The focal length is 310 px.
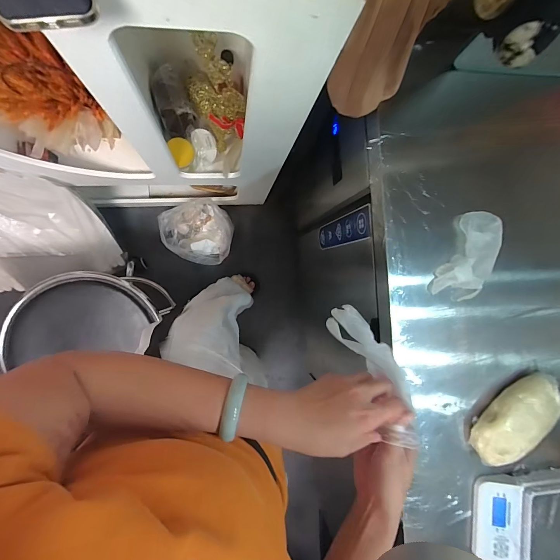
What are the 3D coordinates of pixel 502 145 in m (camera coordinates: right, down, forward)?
(0.806, -0.486, 1.120)

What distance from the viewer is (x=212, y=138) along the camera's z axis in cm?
89.4

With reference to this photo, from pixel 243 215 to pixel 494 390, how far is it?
1086 mm

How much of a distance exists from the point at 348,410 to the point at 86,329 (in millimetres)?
741

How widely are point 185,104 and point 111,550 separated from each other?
849 mm

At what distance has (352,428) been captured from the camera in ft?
0.973

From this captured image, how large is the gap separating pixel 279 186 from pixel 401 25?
82.0 centimetres

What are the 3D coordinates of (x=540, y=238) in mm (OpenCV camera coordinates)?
(1029, -163, 1221)

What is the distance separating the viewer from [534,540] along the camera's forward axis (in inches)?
23.46

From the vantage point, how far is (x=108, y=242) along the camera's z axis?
110.2 centimetres

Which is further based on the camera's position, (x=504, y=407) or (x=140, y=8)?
(x=504, y=407)

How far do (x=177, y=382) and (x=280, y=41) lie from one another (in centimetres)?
40.6

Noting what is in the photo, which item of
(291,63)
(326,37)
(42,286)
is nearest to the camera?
(326,37)

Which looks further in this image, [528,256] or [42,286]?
[528,256]

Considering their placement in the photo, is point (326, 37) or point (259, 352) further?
point (259, 352)

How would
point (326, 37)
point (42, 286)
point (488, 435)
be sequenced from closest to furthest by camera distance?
point (326, 37) → point (488, 435) → point (42, 286)

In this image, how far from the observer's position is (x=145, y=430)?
10.95 inches

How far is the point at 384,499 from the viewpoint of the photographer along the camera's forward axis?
33.4cm

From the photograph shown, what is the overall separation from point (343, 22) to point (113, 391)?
45.0 centimetres

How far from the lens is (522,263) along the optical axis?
132.5 centimetres

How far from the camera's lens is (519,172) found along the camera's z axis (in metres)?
1.283

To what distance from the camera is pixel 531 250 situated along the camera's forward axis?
50.12 inches

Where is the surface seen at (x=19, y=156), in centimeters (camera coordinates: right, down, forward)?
(-61.2, -28.9, 72.7)
